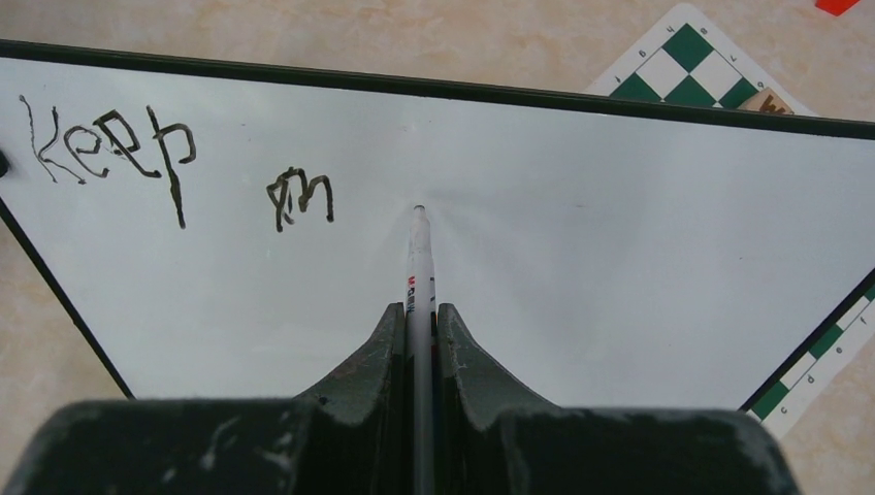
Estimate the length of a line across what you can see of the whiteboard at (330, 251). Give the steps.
Actual size ≈ 40.9 cm
Edge pixels: (18, 223), (843, 298)
Apparent size = √((843 - 18)² + (298 - 223)²) = 828 px
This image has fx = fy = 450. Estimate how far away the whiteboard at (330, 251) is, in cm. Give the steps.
Depth = focal length · actual size / apparent size = 450 · 40.9 / 828 = 22.2 cm
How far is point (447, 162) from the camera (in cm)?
18.3
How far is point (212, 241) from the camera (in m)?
0.216
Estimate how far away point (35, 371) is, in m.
0.375
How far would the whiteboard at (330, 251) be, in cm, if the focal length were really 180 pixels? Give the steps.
Depth = focal length · actual size / apparent size = 180 · 40.9 / 828 = 8.9 cm
